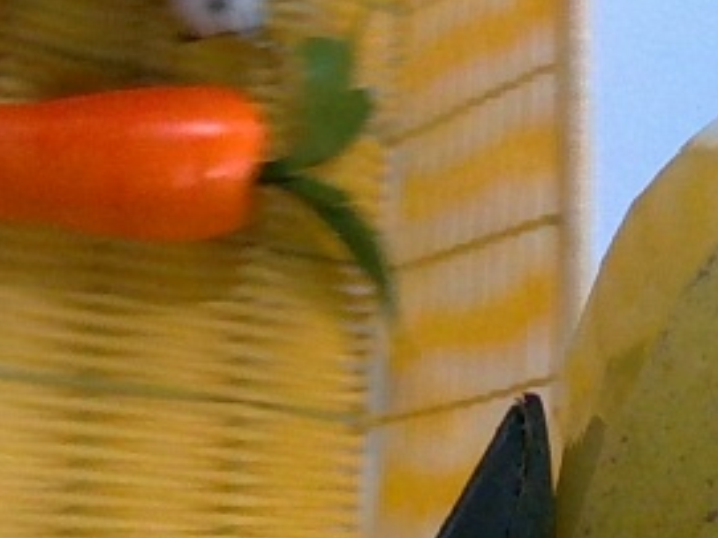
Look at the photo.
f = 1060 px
depth from camera for the point at (x=631, y=467)
(in m) Just the number. -> 0.073
Work out how far the point at (x=613, y=337) is from the camera's viewpoint. (in m) Just the number. -> 0.082
I'd like the distance from the camera to the point at (x=676, y=496). (in m) Just the number. -> 0.073
